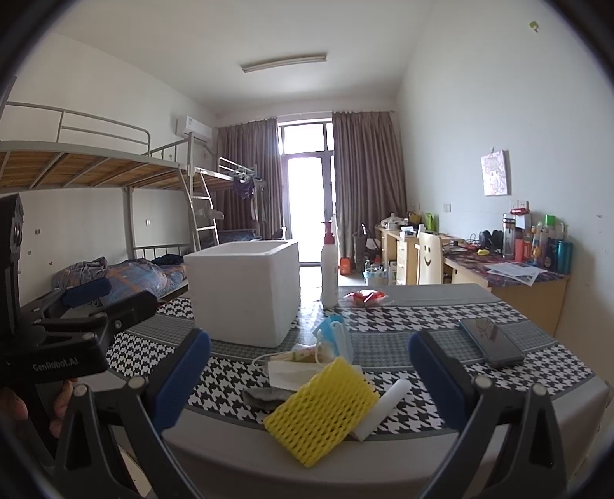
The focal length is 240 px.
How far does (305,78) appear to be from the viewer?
3.011 metres

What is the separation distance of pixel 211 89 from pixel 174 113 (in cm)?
70.3

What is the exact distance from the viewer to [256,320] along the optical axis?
36.9 centimetres

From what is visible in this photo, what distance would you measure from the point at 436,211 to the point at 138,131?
375.3 cm

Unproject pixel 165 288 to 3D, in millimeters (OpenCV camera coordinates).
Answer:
(-1071, 279, 1561)

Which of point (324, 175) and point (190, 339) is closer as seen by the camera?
point (190, 339)

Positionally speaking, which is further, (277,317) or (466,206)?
(466,206)

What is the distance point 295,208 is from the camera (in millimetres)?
4168

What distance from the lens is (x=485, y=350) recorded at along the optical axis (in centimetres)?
27.0

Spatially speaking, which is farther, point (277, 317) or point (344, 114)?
point (344, 114)

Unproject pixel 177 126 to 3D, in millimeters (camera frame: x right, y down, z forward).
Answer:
(-1992, -1928, 2928)

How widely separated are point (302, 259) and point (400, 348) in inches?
155.37

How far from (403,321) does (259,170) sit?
400.6 centimetres

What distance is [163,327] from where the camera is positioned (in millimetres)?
437

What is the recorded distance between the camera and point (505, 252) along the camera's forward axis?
3.152ft

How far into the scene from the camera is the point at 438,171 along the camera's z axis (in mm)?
2247

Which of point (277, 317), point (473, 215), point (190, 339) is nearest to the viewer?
point (190, 339)

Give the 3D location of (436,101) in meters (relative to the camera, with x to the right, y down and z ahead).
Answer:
(1.365, -1.602, 1.891)

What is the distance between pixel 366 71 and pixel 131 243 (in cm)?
394.3

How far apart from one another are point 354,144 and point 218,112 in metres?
2.655

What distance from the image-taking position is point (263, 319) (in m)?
0.366

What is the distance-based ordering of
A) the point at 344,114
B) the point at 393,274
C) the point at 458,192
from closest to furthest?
the point at 458,192 < the point at 393,274 < the point at 344,114

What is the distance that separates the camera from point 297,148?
403.1 cm
